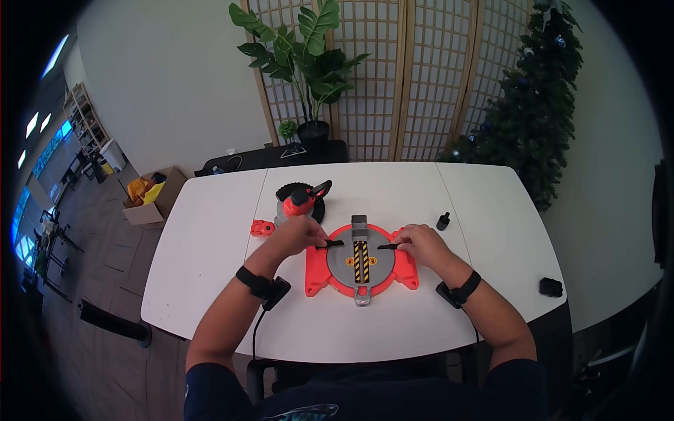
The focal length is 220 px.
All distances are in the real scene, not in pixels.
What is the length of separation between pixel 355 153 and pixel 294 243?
3.750 feet

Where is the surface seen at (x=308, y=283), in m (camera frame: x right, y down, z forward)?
(-0.073, 0.153, 0.453)

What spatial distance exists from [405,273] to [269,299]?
29.1 centimetres

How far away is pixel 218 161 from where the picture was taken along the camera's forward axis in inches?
51.22

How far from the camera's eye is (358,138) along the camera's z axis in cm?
131.4

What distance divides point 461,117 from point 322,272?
4.285 feet

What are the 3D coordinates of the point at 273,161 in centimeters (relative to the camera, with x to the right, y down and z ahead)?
(-41.0, -31.4, 122.2)

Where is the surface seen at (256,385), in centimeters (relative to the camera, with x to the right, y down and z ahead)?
(-20.7, 41.8, 37.0)

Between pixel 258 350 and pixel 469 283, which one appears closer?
pixel 469 283

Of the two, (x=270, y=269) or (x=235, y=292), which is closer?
(x=235, y=292)

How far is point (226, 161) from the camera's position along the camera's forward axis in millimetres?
1245

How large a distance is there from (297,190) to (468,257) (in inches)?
18.77

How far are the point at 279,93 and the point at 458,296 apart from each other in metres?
1.240

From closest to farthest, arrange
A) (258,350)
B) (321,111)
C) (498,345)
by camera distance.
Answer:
(498,345)
(258,350)
(321,111)

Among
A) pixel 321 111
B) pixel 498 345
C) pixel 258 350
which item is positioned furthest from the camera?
pixel 321 111

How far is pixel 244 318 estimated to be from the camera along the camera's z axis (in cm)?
30.7

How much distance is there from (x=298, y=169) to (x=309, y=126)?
0.539m

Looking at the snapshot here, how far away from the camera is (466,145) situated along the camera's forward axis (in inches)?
41.90

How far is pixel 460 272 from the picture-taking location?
33.6cm

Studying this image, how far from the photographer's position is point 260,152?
4.521ft

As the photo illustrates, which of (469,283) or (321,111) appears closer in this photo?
(469,283)

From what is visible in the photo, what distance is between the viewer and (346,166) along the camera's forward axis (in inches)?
27.49

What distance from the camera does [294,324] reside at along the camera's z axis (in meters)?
0.424
